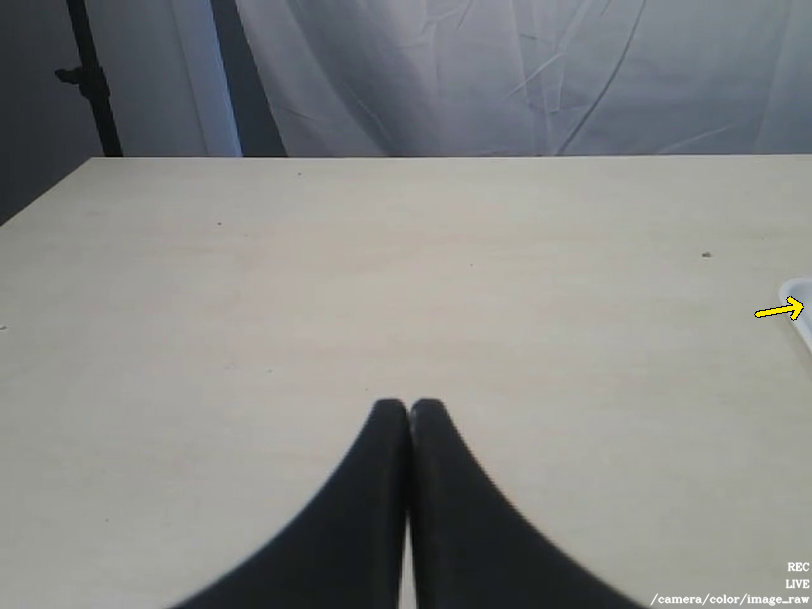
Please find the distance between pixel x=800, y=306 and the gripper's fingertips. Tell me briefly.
Right now, pixel x=800, y=306 is 0.395m from the gripper tips.
